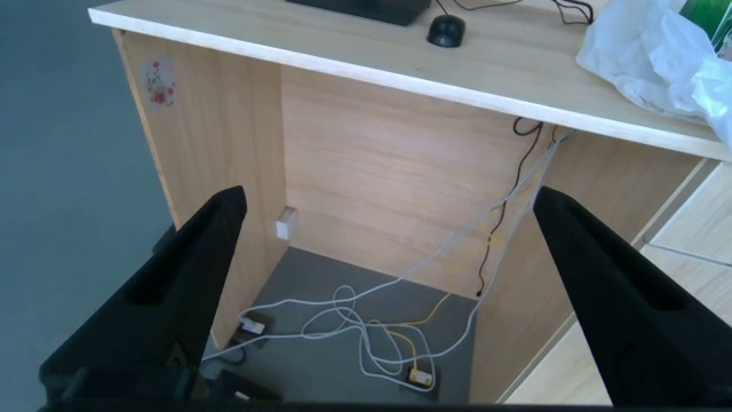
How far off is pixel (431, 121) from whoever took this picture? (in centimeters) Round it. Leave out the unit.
94
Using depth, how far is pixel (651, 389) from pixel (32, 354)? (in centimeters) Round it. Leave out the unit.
147
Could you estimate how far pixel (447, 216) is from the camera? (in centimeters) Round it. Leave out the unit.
111
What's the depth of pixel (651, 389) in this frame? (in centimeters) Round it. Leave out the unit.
8
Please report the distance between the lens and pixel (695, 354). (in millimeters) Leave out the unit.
71
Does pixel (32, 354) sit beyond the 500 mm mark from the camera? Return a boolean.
True
